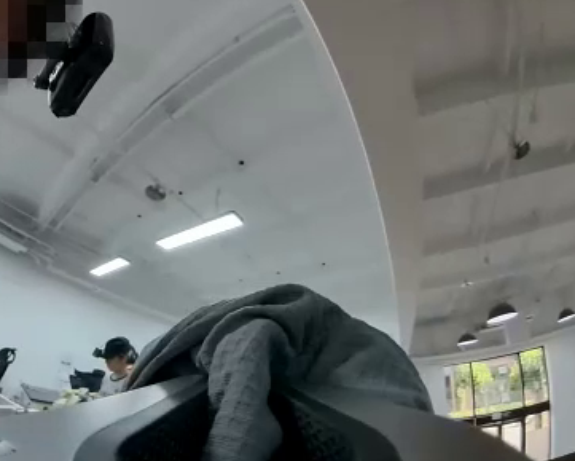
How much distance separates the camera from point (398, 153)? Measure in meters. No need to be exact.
0.94
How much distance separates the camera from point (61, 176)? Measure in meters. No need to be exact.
2.40
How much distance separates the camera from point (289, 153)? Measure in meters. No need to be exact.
2.79
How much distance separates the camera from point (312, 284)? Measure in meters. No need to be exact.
5.89
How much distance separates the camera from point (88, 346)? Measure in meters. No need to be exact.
3.64
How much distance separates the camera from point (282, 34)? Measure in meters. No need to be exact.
1.59
